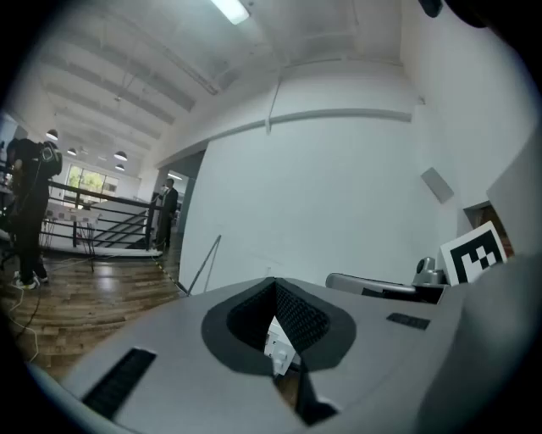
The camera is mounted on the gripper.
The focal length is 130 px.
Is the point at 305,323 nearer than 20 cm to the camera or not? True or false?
true
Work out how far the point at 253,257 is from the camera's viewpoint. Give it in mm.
The depth is 921 mm.
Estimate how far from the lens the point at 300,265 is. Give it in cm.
That's 76.2 cm.
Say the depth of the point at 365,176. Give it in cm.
Roughly 66.8 cm.
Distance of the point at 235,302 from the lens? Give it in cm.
Roughly 6.7 cm from the viewpoint.
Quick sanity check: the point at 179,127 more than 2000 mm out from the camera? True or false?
true
